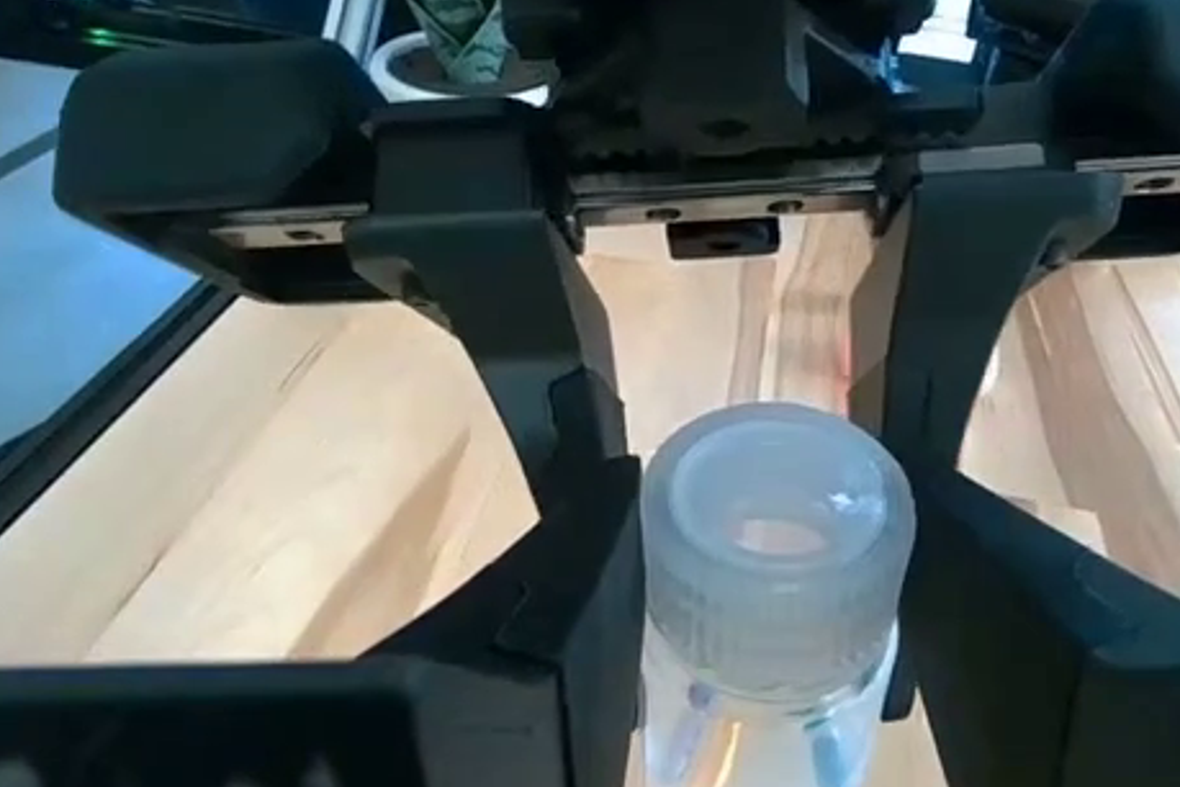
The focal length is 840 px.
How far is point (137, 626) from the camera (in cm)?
24.1
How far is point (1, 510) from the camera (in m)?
0.264
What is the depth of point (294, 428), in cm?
30.7
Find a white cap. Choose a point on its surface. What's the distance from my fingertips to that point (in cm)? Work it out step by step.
Where the fingertips would meet: at (774, 487), depth ≈ 10.9 cm
White cap: at (775, 489), depth ≈ 10.0 cm
Ahead = object depth − fingertip depth = 10.0 − 10.9 = -0.9 cm
Right of the fingertips ≈ -0.1 cm
Down from the fingertips ≈ -0.1 cm
Total distance = √(ahead² + right² + down²) = √((-0.9)² + (-0.1)² + (-0.1)²) = 0.9 cm
